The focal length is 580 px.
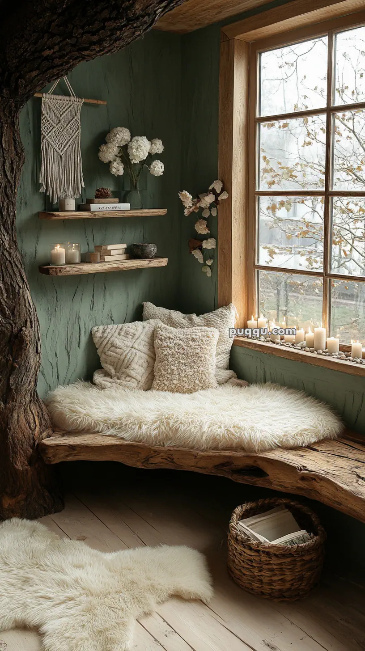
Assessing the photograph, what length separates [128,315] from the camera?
11.5 feet

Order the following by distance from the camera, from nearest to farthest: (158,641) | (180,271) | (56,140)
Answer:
(158,641), (56,140), (180,271)

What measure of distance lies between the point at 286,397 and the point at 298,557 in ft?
2.70

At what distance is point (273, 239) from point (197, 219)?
0.55 metres

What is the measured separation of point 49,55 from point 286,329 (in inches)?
69.3

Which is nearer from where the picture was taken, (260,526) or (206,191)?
(260,526)

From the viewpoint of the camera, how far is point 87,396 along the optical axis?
3020 mm

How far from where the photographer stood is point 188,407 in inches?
110

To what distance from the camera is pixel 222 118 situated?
10.7 feet

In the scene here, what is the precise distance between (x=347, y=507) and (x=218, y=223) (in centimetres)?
177

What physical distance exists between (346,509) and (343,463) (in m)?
0.23

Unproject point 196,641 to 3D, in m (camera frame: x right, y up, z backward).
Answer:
(0.05, -1.14, -2.10)

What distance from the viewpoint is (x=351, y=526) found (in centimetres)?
264

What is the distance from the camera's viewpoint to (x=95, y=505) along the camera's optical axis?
10.1 feet

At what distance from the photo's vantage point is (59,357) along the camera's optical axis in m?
3.21

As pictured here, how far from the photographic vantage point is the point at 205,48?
10.9 ft

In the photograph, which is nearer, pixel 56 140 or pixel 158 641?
pixel 158 641

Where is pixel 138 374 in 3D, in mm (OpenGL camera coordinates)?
(-240, -269, -3205)

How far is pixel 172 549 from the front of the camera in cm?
260

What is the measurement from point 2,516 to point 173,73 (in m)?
2.65

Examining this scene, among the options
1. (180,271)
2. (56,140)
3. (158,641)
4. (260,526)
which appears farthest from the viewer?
(180,271)

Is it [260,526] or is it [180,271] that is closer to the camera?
[260,526]

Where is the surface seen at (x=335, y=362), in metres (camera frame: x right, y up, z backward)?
(0.73, -0.18, -2.77)
